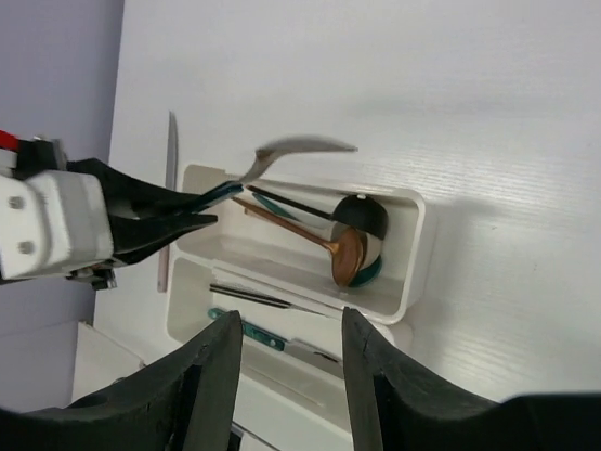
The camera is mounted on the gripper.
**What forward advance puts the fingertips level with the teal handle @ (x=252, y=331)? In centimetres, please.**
15.8 centimetres

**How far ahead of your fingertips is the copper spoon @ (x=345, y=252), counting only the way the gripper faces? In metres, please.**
0.145 metres

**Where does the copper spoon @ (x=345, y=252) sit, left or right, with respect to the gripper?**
Right

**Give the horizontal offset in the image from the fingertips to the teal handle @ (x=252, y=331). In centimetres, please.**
5.1 centimetres left

